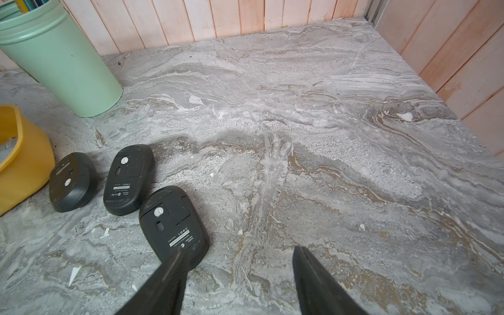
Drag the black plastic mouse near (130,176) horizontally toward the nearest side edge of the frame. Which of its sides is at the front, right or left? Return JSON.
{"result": "left"}

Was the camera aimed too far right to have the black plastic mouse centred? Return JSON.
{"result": "yes"}

